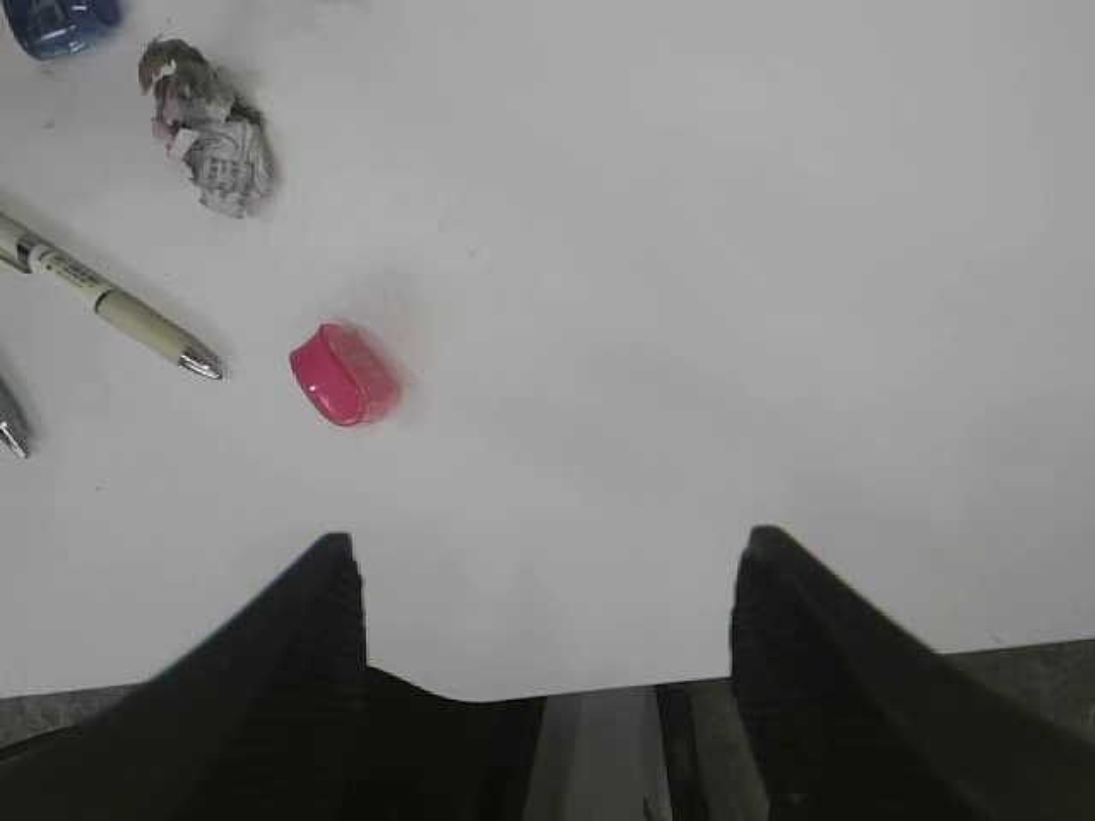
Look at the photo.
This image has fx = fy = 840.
To set a cup at the far left of the pair in the image, next to which object should it go, the cream-barrelled pen at (24, 248) or the pink sharpener at (339, 372)? -> the cream-barrelled pen
For someone opposite the camera, to bring the cream-barrelled pen at (24, 248) closer to the pink sharpener at (339, 372), should I say move it to your right or left? -> left
Would the paper at (207, 129) be cut away before the middle if you cropped the photo bit by bit from its right side? -> no
Say someone nudges the paper at (207, 129) straight away from the middle of the picture. Would it slide left or right? -> left
